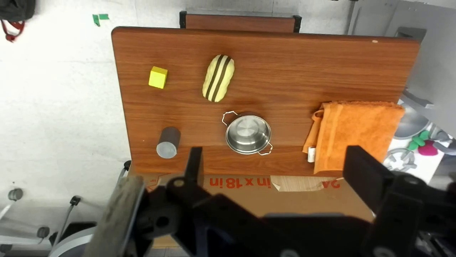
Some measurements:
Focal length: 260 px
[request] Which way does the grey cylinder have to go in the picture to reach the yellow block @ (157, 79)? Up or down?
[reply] Up
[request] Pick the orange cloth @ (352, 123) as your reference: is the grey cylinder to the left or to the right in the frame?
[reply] Left
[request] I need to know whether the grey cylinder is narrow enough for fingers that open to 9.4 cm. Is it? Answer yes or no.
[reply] Yes
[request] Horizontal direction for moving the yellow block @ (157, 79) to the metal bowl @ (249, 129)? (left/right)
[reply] Right
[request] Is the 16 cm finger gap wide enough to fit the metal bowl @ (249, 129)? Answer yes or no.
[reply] Yes
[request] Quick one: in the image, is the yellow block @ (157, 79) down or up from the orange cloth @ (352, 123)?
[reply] Up
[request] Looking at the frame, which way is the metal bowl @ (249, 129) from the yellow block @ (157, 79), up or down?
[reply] Down
